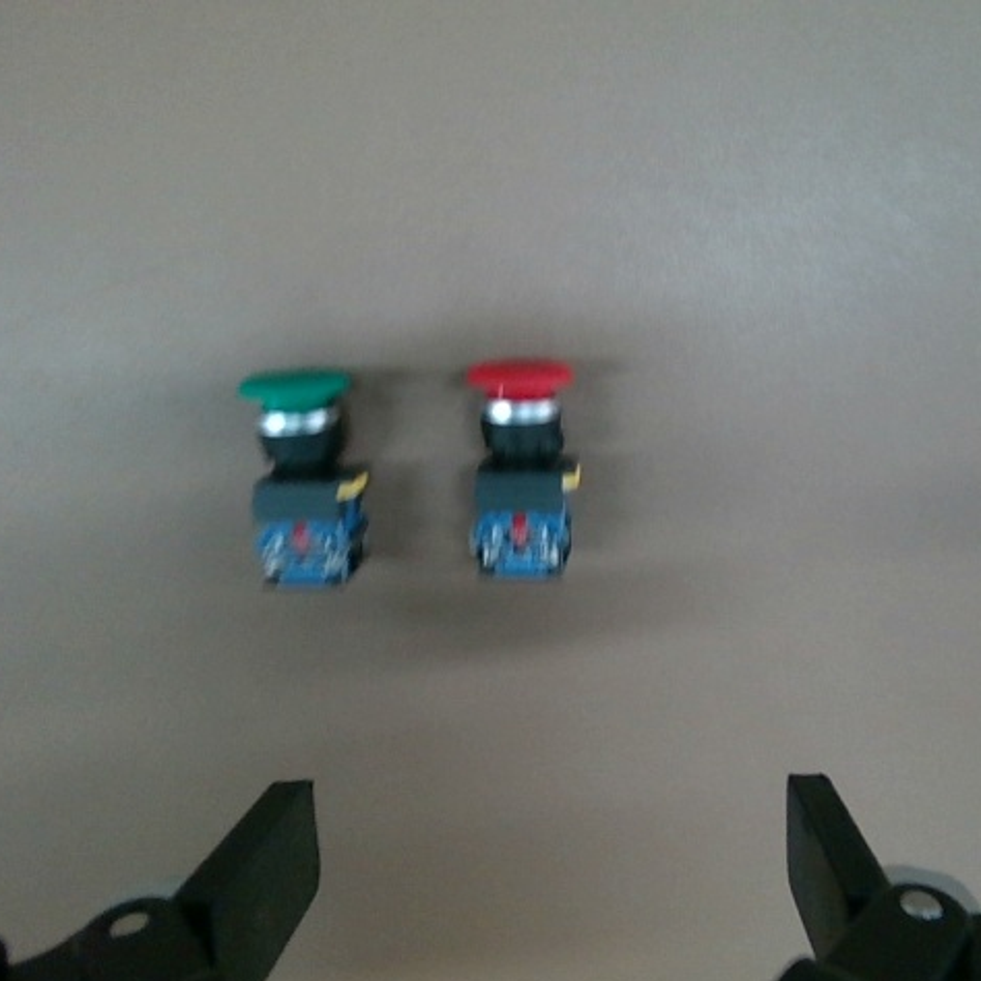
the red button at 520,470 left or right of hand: left
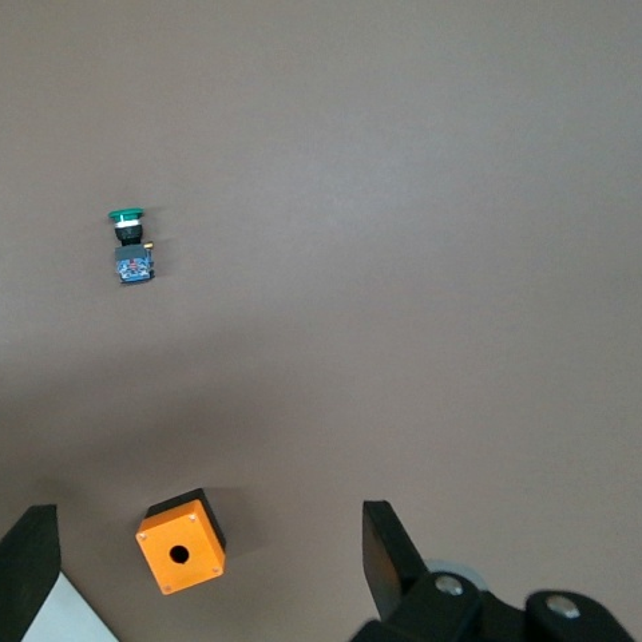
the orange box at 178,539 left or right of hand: left
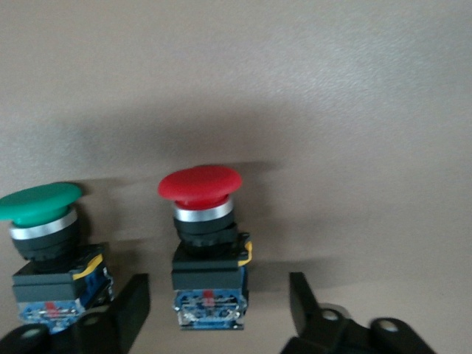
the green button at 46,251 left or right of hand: left
